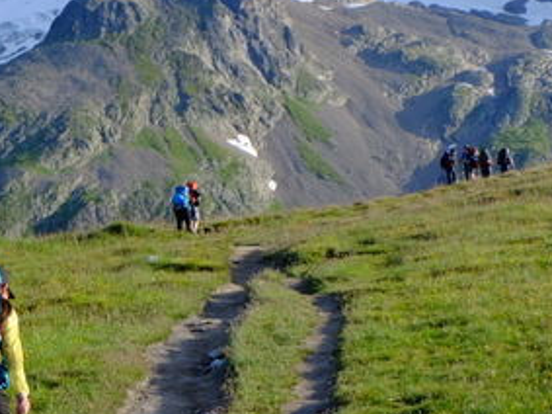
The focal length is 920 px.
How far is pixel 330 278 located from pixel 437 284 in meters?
5.18

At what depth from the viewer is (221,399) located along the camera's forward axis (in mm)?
17452

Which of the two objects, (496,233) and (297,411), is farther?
(496,233)

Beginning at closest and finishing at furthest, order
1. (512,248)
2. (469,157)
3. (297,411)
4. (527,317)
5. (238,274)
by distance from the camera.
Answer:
1. (297,411)
2. (527,317)
3. (512,248)
4. (238,274)
5. (469,157)

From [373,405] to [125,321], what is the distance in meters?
10.4

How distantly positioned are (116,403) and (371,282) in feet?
39.4

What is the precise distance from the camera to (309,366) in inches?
771

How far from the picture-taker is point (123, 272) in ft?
104

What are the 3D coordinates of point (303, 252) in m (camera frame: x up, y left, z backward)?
(-1.70, -0.98, -34.82)

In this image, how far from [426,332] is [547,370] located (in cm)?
437

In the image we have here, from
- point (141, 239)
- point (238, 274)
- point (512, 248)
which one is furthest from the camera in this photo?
point (141, 239)

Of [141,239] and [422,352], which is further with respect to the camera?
[141,239]

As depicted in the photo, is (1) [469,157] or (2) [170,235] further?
(1) [469,157]

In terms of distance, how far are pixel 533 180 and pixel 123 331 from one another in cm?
3166

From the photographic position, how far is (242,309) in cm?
2588

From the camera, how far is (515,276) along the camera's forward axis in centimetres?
2435

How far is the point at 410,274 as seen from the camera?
90.6ft

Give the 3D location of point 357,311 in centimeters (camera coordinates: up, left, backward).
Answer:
(-257, -200, -2330)

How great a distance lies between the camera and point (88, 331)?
22.5m

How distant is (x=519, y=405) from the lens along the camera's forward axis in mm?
14106

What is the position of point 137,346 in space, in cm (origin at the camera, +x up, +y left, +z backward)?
(-327, 327, -2165)

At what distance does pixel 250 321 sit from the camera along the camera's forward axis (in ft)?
76.8

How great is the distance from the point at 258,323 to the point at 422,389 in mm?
7982
